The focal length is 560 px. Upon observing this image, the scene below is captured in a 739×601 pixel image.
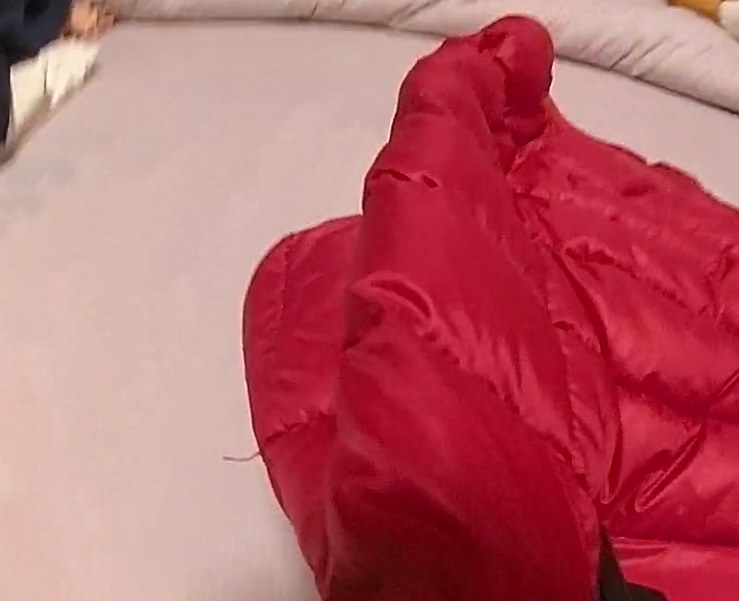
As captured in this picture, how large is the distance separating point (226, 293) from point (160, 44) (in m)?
0.436

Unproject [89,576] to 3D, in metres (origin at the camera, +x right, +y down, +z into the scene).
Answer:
(-0.100, 0.083, 0.155)

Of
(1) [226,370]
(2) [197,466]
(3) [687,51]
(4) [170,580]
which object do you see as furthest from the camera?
(3) [687,51]

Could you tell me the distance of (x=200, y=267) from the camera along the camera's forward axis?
0.881ft

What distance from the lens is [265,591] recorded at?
155mm

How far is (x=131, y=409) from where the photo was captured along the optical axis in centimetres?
20.7

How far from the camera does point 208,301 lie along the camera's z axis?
0.825 feet

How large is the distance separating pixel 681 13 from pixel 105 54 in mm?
698

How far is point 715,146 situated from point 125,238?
1.599 feet

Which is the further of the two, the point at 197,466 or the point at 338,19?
the point at 338,19

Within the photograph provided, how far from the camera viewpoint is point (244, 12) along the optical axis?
0.583 m

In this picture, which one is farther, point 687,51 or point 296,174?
point 687,51

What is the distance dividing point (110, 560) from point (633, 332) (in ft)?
0.625

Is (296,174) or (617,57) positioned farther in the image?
(617,57)

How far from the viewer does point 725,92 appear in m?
0.515

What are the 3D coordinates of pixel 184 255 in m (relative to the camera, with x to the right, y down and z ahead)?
(-0.094, -0.025, 0.275)

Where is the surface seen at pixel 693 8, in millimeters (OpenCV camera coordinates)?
(421, -448, 632)

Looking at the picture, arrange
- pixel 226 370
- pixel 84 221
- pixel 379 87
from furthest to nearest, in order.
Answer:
pixel 379 87 > pixel 84 221 > pixel 226 370

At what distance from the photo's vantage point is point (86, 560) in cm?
16.0

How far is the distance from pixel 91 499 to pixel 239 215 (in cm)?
17.0

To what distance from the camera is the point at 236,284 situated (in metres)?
0.260

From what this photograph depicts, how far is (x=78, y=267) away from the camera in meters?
0.271

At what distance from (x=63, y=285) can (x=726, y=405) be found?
30.0 cm
